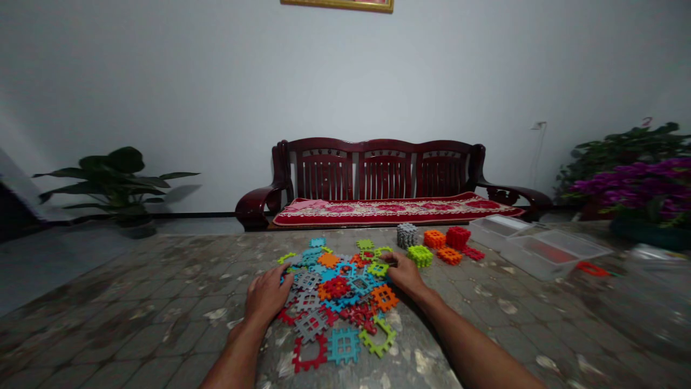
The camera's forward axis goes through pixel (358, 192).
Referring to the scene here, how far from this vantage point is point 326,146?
1.35m

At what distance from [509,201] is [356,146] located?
4.148ft

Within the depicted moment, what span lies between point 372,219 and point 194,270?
29.35 inches

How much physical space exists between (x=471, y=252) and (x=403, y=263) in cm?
29.2

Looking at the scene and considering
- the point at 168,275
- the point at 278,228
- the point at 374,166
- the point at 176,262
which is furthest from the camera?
the point at 374,166

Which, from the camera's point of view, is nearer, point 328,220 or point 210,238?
point 210,238

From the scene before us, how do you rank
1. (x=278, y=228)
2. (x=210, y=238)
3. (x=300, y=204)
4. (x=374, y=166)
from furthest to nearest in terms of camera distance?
(x=374, y=166) > (x=300, y=204) > (x=278, y=228) > (x=210, y=238)

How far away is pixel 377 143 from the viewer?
1407mm

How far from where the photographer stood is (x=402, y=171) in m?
1.47

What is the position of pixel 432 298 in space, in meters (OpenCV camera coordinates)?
(0.139, 0.265, 0.321)

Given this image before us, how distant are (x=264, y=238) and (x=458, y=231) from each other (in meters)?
0.66

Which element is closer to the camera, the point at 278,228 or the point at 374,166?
the point at 278,228

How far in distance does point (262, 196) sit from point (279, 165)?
0.50 metres

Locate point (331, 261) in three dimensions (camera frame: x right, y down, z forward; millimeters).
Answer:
(-73, 248, 458)

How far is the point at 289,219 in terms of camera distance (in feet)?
3.13

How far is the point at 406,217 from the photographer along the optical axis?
3.312ft

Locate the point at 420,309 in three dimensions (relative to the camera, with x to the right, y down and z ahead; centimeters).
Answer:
(12.0, 30.2, 32.9)

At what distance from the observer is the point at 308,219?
960 millimetres

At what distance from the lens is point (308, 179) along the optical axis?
4.519 ft

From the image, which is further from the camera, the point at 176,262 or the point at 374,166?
the point at 374,166

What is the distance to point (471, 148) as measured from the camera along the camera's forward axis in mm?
1476

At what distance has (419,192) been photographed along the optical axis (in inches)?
60.13

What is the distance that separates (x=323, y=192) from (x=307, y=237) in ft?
2.74
